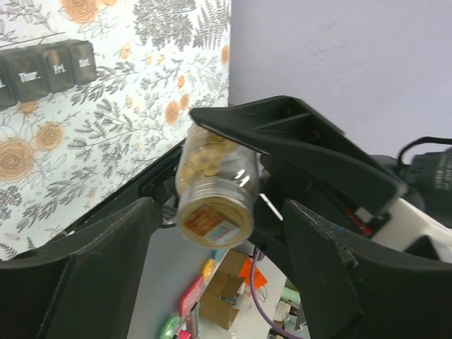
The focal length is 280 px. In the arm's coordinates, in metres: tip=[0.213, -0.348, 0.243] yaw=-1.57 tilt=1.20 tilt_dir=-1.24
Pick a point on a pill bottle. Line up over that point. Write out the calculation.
Pill bottle: pixel (217, 179)
Going straight down, the gripper lands at: (217, 205)
Offset right in the image ≈ 0.001 m
Offset up in the image ≈ 0.016 m
Image right, in the arm's axes = (cos(yaw), sin(yaw)) = (cos(-1.57), sin(-1.57)) = (0.001, -1.000)
Image up, in the arm's axes = (-sin(yaw), cos(yaw)) = (1.000, 0.001)
Move = offset right × image right + offset up × image up = 0.001 × (0.001, -1.000) + 0.016 × (1.000, 0.001) = (0.016, -0.001) m
Goal = tip + move = (0.213, -0.348) + (0.016, -0.001) = (0.229, -0.349) m
Length of the move = √(0.016² + (-0.001)²) = 0.016 m
Lined up already (within 0.02 m)? 0.016 < 0.02, so yes
